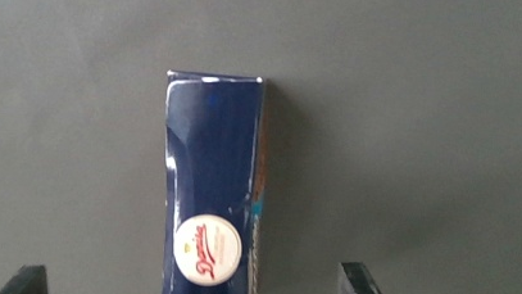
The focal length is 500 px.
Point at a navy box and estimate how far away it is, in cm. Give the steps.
Position in the image: (214, 113)
Edge pixels: (165, 236), (256, 240)
Span in the image = √((256 − 165)² + (240 − 236)²) = 91 px
Physical span ≈ 3.8 cm
Distance = focal length × physical span ÷ span in the image = 500 × 3.8 ÷ 91 = 20.9 cm
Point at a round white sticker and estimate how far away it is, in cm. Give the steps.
Position in the image: (205, 242)
Edge pixels: (207, 215), (207, 285)
Span in the image = 285 − 215 = 70 px
Physical span ≈ 2.9 cm
Distance = focal length × physical span ÷ span in the image = 500 × 2.9 ÷ 70 = 20.7 cm
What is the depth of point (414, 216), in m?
0.324
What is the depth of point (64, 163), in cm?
34.4
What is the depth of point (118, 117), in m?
0.338
